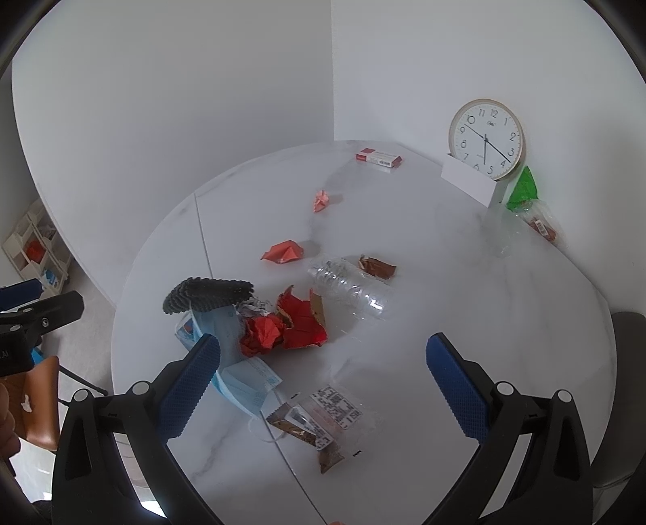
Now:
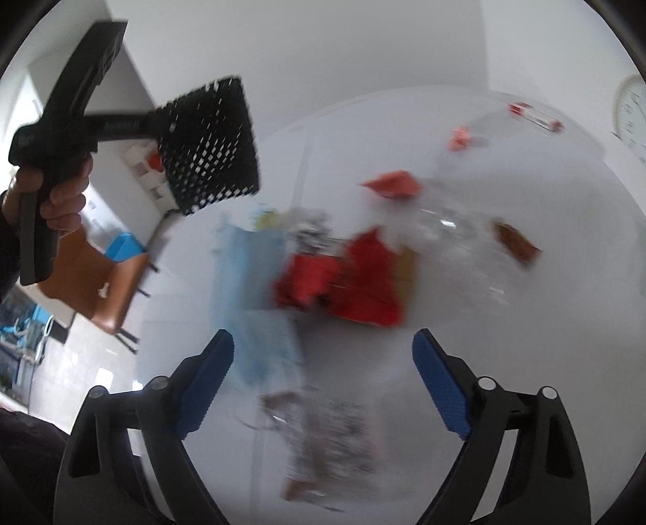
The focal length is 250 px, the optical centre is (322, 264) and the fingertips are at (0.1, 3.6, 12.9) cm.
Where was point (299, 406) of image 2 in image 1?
[294, 406]
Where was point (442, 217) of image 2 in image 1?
[324, 267]
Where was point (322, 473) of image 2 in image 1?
[334, 431]
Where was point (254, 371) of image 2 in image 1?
[255, 404]
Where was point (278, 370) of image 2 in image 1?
[270, 393]
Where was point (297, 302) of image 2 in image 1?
[263, 348]
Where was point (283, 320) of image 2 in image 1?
[259, 362]
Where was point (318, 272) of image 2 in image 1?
[270, 324]
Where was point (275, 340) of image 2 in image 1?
[261, 376]
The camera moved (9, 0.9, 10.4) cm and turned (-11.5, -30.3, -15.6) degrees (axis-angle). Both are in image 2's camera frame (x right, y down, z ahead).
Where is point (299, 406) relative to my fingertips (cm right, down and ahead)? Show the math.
Match in image 1: (294, 406)
Lens distortion: too large to triangulate
Estimated depth: about 15.9 cm
Right of the camera: about -1.6 cm
Down from the camera: about 10.2 cm
From the fingertips = (right, down, depth) - fingertips = (-1.6, 10.2, 15.9) - (0.1, 3.6, 12.9) = (-1.7, 6.6, 3.0) cm
Would closing now pinch that exact spot? no
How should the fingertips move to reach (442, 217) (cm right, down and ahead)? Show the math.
Match in image 1: (324, 267)
Lens distortion: too large to triangulate
Estimated depth: about 26.8 cm
Right of the camera: about 14.3 cm
Down from the camera: about -5.6 cm
From the fingertips = (right, down, depth) - fingertips = (14.3, -5.6, 26.8) - (0.1, 3.6, 12.9) = (14.2, -9.2, 13.9) cm
Would closing now pinch that exact spot? no
